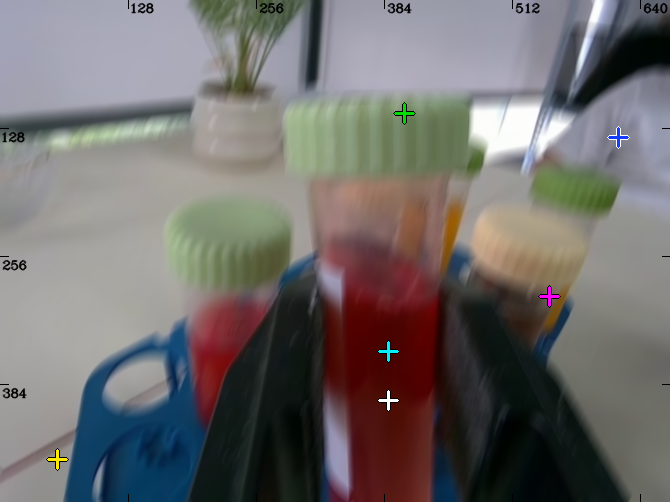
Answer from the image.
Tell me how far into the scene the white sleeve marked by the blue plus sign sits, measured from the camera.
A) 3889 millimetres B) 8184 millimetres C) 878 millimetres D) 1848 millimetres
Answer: C
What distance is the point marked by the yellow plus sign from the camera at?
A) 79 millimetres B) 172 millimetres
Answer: B
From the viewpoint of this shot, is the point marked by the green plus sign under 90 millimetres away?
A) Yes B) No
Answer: A
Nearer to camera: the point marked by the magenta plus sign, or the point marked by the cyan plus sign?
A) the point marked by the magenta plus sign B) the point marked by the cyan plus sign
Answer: B
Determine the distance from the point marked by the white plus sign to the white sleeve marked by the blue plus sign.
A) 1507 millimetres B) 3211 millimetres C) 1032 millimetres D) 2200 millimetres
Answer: C
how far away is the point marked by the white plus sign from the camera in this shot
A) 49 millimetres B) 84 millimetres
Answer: B
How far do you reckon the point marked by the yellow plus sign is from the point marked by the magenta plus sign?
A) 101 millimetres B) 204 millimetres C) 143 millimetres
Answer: B
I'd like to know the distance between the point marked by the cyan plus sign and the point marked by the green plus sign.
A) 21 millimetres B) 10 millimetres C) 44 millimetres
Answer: C
